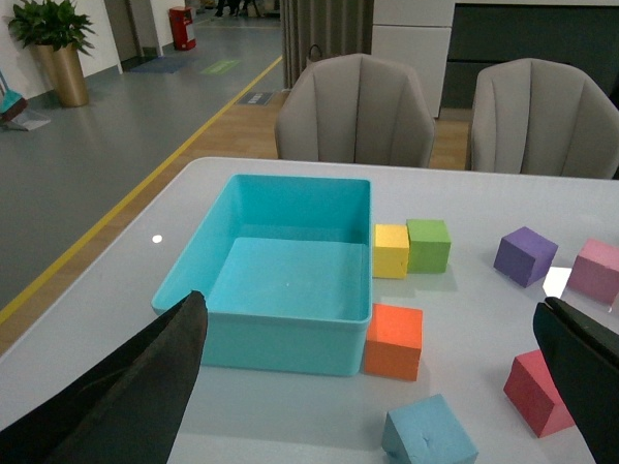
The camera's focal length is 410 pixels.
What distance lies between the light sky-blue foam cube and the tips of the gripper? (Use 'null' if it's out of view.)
0.319 metres

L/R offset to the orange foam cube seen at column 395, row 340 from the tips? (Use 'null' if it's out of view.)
Right 0.063 metres

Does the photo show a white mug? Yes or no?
No

